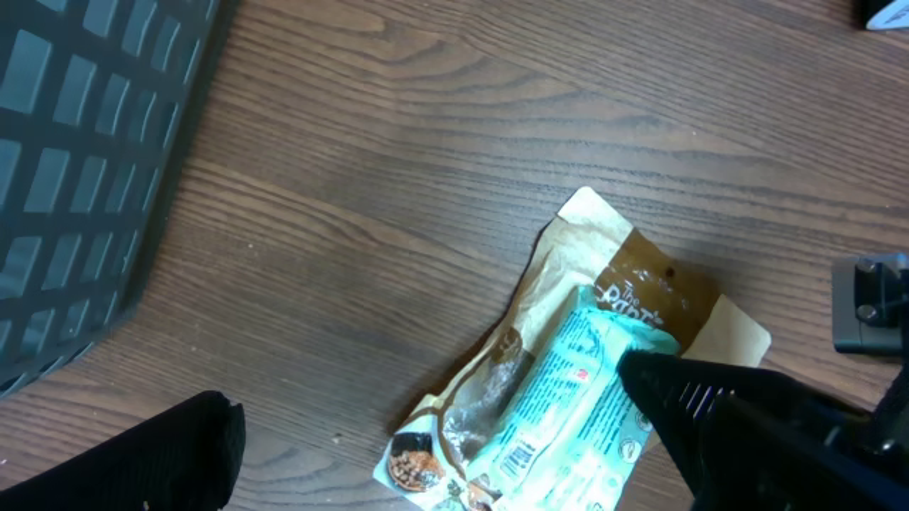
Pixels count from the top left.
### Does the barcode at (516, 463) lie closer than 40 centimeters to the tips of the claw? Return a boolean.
True

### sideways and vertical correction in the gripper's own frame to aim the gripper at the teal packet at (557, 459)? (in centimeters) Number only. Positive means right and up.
[5.7, -14.2]

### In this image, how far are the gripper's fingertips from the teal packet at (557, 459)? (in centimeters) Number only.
18.9

